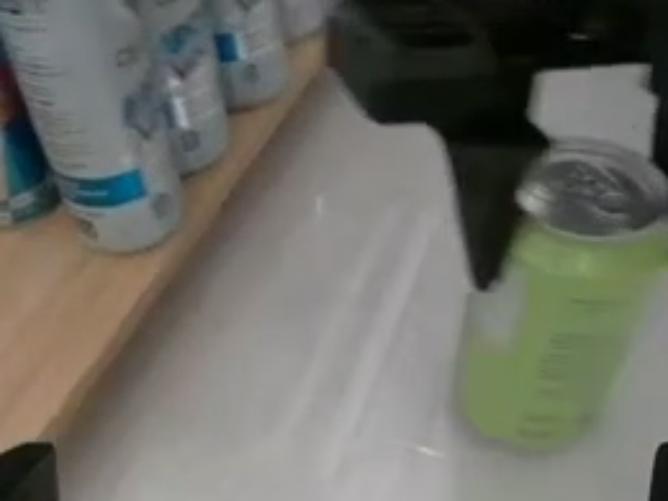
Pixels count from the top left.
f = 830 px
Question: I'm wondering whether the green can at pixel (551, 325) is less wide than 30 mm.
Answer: Nope

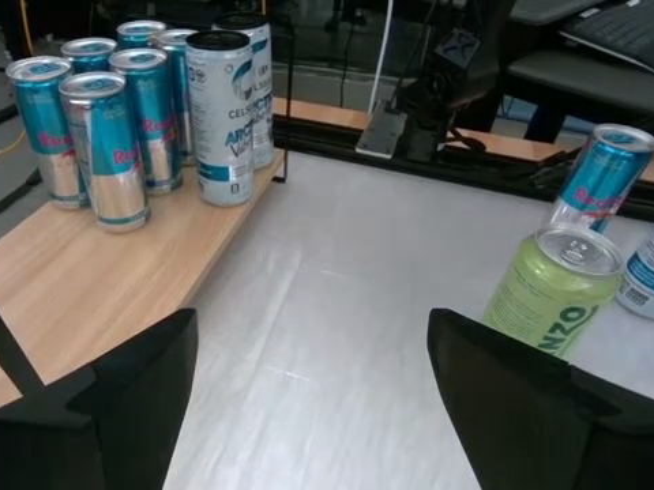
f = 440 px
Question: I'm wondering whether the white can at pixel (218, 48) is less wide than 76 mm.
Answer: Yep

